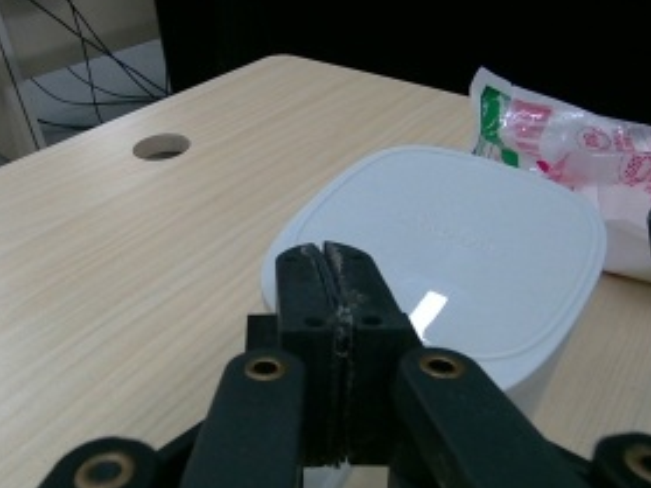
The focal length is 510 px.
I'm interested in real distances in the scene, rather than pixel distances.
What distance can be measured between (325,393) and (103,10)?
5.893ft

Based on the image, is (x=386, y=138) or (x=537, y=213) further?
(x=386, y=138)

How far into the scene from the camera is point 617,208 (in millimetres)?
278

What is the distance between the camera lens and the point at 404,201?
0.449 feet

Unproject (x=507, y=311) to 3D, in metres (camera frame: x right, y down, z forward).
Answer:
(0.036, 0.013, 0.103)

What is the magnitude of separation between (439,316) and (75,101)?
225.1 cm

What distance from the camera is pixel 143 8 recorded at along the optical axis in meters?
1.63

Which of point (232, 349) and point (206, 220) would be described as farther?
point (206, 220)

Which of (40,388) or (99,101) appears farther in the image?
(99,101)

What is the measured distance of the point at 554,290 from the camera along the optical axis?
106 mm

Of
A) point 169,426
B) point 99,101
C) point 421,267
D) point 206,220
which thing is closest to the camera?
point 421,267

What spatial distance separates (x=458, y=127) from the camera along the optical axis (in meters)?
0.46

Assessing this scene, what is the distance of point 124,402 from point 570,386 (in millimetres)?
207

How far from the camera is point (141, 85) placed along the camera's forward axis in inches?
73.37

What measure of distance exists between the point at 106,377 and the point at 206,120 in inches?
11.81

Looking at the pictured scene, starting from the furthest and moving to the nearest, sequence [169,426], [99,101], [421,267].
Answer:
1. [99,101]
2. [169,426]
3. [421,267]

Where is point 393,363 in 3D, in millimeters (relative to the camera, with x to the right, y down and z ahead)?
(10, 18, 78)

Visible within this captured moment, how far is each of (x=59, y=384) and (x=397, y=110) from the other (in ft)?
1.24

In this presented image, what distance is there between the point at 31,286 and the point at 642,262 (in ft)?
1.13

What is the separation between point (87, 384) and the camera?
23.6 cm

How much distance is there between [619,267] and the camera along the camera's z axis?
291 mm

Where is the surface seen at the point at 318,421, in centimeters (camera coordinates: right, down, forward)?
(-0.1, 2.8, 8.0)

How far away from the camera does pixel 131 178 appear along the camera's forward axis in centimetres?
39.0
